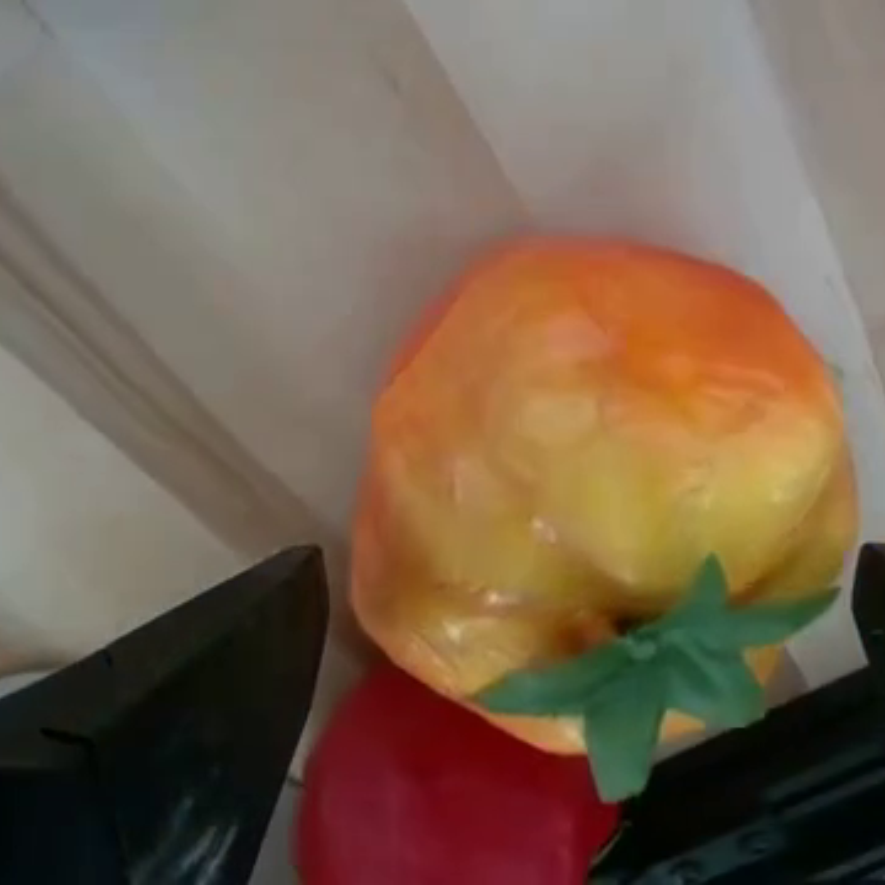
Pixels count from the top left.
Prompt: Before approaching the orange-yellow pepper at (610, 502), how far must I move horizontally and vertically to be lined up in millimetres? Tell me briefly.
Response: 2 mm right and 11 mm up in the gripper's frame.

